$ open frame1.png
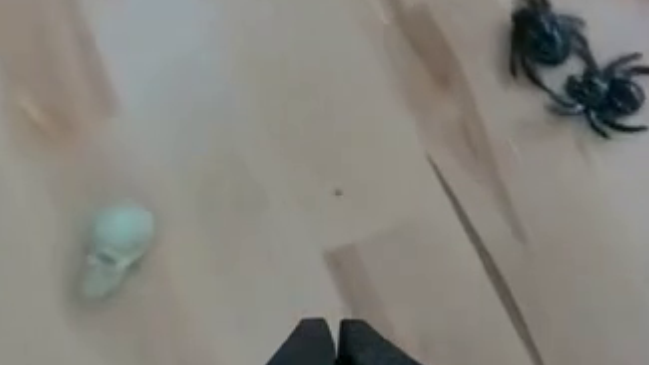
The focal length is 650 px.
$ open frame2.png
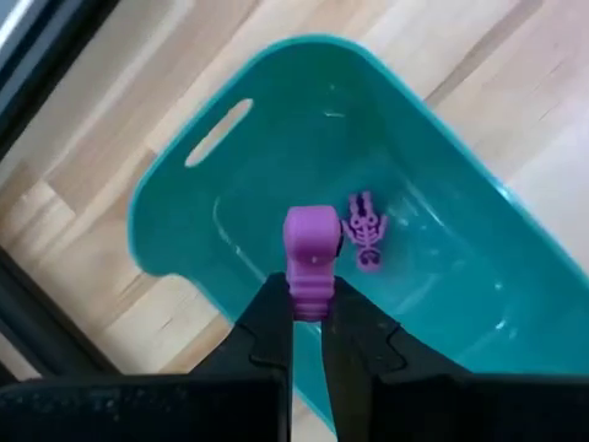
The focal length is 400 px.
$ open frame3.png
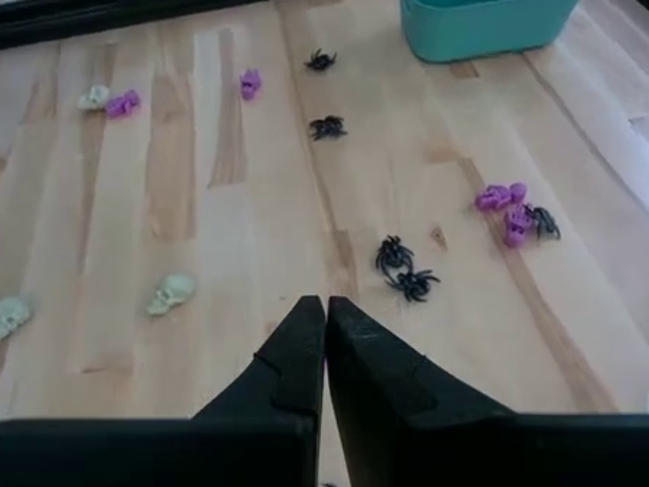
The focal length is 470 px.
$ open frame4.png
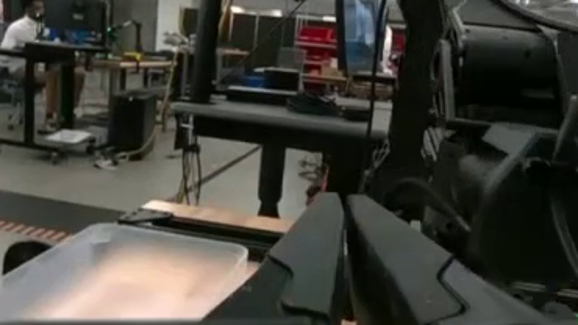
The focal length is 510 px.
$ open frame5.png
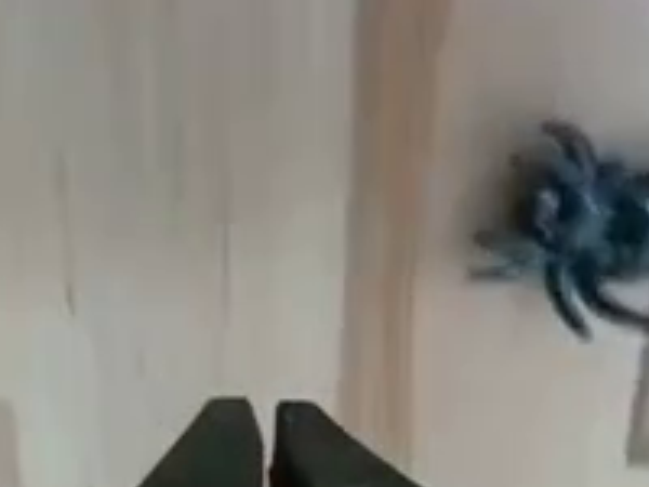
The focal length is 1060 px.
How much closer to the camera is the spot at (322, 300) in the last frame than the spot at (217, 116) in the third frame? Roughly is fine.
29 centimeters
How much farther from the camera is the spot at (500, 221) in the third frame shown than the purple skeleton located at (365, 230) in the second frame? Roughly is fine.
17 centimeters
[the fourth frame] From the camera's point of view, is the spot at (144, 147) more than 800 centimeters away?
no
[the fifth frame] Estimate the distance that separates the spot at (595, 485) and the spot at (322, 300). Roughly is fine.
5 centimeters
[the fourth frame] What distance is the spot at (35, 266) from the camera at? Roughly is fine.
49 centimeters
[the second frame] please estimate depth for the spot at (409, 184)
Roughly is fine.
18 centimeters
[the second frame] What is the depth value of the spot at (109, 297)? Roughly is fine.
20 centimeters
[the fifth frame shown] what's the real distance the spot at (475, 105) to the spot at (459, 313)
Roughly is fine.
3 centimeters
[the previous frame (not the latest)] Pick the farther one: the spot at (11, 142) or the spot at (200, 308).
the spot at (11, 142)
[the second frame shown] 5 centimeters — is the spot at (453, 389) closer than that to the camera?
yes
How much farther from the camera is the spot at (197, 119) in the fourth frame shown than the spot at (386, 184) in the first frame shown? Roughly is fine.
86 centimeters
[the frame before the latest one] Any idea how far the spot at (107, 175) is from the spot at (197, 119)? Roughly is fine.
304 centimeters
